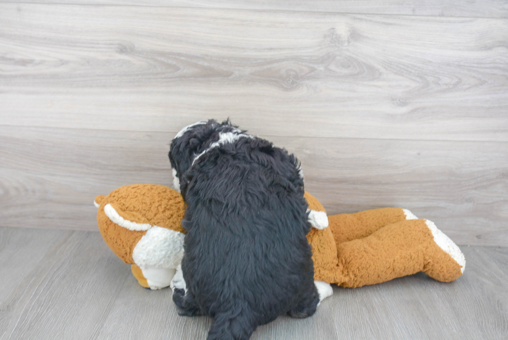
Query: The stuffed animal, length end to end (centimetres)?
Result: Around 52.0 cm long.
